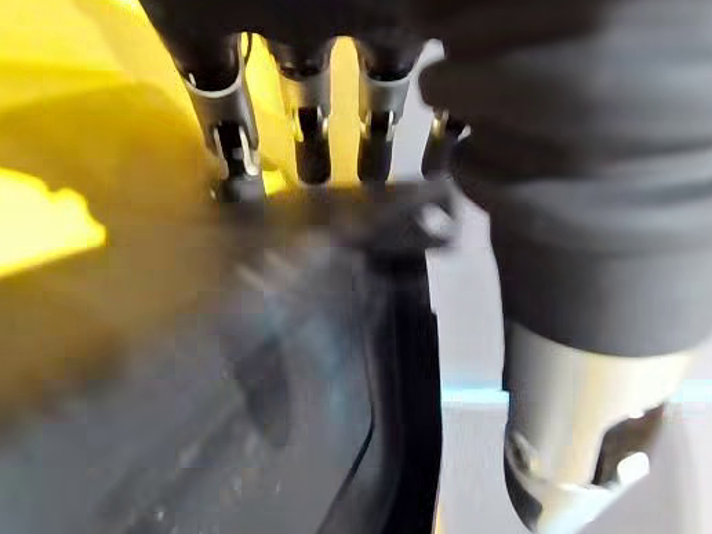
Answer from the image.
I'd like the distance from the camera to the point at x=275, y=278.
about 89 millimetres
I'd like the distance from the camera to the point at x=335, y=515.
about 97 millimetres
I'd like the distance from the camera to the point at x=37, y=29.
about 109 millimetres
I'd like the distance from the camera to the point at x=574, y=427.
about 83 millimetres
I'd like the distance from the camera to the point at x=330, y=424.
about 95 millimetres
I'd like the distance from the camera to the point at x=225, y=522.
about 71 millimetres
